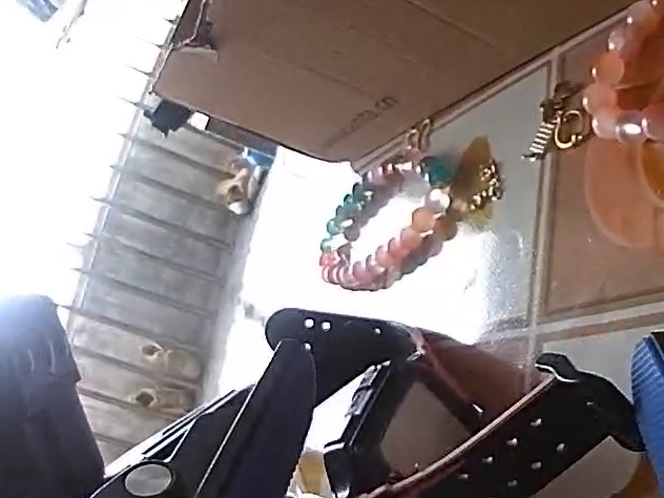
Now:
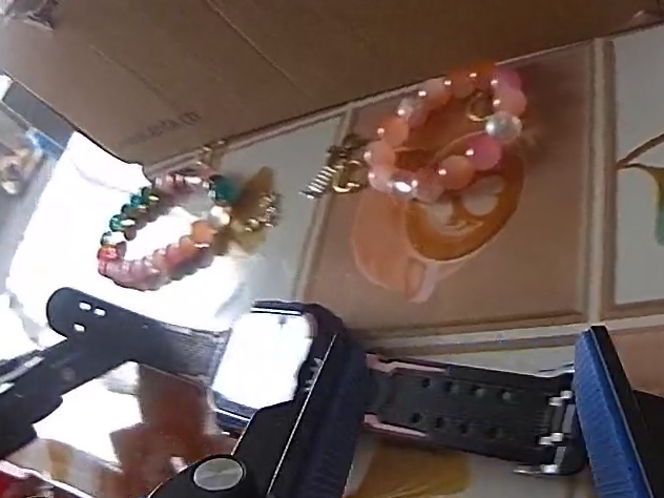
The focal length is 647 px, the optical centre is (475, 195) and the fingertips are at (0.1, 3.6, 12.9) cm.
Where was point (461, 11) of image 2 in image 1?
out of view
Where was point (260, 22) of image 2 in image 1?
out of view
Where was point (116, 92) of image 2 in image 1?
[302, 95]
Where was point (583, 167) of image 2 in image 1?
out of view
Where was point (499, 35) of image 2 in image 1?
out of view
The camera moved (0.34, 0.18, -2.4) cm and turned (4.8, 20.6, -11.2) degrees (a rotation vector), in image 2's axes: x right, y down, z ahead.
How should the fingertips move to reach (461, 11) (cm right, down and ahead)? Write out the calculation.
In image 1: out of view, so can't triangulate
Depth by eye ≈ 19.5 cm
Right of the camera ≈ -0.4 cm
Down from the camera ≈ -5.7 cm
Offset = (right, down, depth) - fingertips = (-0.4, -5.7, 19.5) - (0.1, 3.6, 12.9) = (-0.5, -9.3, 6.6) cm
Is that point where the fingertips would close? no
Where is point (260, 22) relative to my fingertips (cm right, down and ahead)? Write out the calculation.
In image 1: out of view, so can't triangulate
Depth by eye ≈ 21.1 cm
Right of the camera ≈ -7.5 cm
Down from the camera ≈ -6.0 cm
Offset = (right, down, depth) - fingertips = (-7.5, -6.0, 21.1) - (0.1, 3.6, 12.9) = (-7.6, -9.6, 8.2) cm
Is that point where the fingertips would close? no
